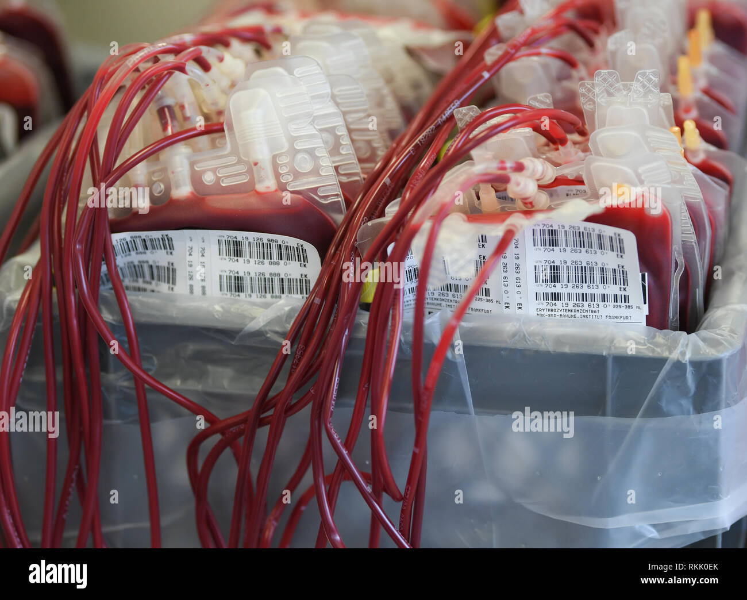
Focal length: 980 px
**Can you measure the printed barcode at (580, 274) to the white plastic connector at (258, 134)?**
About 150 mm

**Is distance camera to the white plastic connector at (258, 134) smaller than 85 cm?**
Yes

